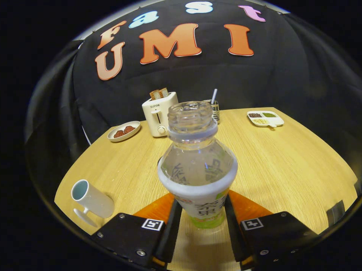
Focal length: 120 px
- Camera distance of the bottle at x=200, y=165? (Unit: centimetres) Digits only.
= 7.7
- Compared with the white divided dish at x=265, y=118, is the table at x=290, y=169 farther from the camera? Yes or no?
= No
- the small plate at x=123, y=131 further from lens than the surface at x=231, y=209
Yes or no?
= Yes
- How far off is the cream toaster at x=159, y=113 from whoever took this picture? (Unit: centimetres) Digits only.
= 41.8
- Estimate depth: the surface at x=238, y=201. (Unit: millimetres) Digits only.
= 98
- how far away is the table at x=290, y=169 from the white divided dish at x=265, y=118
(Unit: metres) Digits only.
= 0.296
